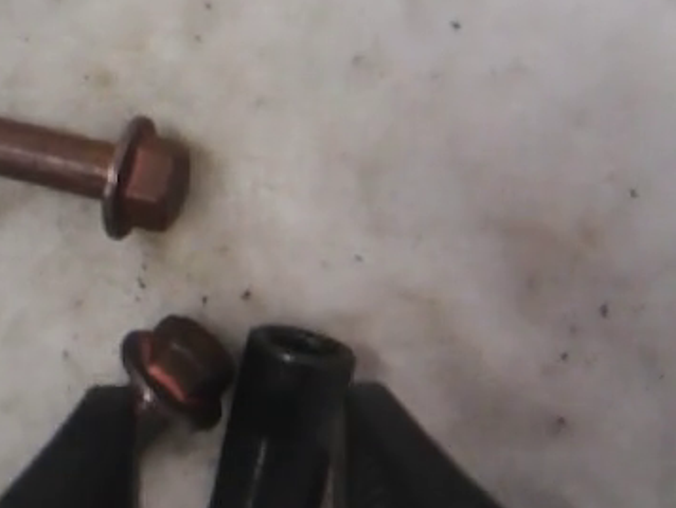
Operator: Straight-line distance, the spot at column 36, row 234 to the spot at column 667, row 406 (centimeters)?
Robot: 10.8cm
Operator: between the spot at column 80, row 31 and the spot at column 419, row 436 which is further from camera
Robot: the spot at column 80, row 31
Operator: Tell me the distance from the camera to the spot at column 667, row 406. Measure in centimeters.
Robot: 16.0cm
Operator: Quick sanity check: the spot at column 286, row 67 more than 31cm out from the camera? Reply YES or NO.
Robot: NO
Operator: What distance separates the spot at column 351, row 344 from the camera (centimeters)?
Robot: 15.8cm
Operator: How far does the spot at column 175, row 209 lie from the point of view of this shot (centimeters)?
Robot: 14.5cm
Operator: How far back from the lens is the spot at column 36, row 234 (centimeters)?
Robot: 15.5cm
